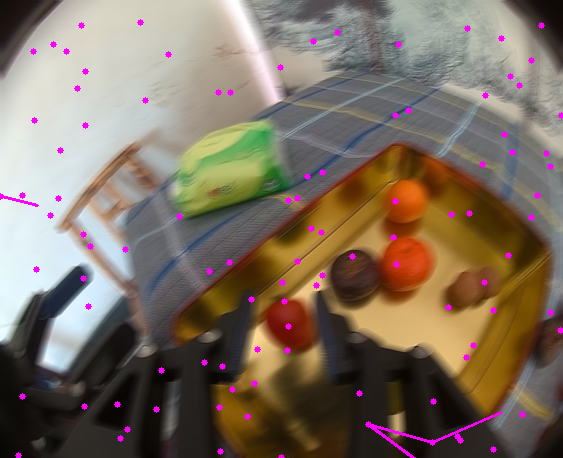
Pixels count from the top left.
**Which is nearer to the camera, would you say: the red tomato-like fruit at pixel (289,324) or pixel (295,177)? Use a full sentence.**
Looking at the red tomato-like fruit at pixel (289,324) and pixel (295,177), what sits nearer the lens is the red tomato-like fruit at pixel (289,324).

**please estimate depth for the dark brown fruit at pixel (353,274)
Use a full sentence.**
The dark brown fruit at pixel (353,274) sits 136mm from the camera.

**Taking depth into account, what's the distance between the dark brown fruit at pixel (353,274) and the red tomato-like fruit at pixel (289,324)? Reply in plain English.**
Straight-line distance, the dark brown fruit at pixel (353,274) to the red tomato-like fruit at pixel (289,324): 52mm.

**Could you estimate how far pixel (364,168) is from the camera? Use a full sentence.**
Pixel (364,168) appears at a camera distance of 155mm.

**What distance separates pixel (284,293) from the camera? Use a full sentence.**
Looking through the camera, pixel (284,293) is about 167mm away.

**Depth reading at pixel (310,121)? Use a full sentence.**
The range from the camera to pixel (310,121) is 319mm.

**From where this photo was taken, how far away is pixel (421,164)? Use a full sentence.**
Relative to the camera, pixel (421,164) sits at a depth of 153mm.

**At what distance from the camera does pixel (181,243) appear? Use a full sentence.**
The distance from the camera to pixel (181,243) is 199mm.

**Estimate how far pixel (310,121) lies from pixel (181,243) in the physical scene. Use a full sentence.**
Going straight from pixel (181,243) to pixel (310,121) covers 275mm.

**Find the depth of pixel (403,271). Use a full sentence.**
The depth of pixel (403,271) is 122mm.

